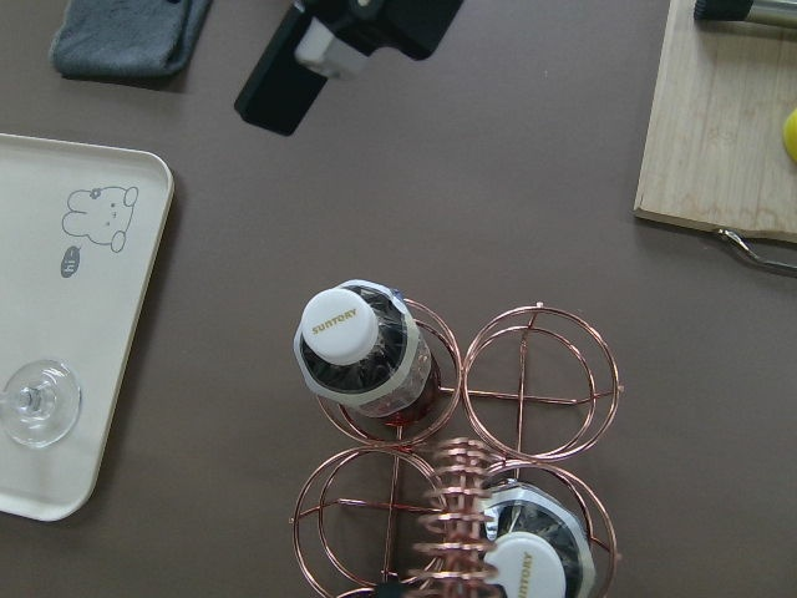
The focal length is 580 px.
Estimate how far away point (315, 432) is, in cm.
44.5
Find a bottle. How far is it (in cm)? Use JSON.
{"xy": [364, 355], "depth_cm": 28.3}
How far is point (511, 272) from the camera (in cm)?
45.6
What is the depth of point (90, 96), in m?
0.53
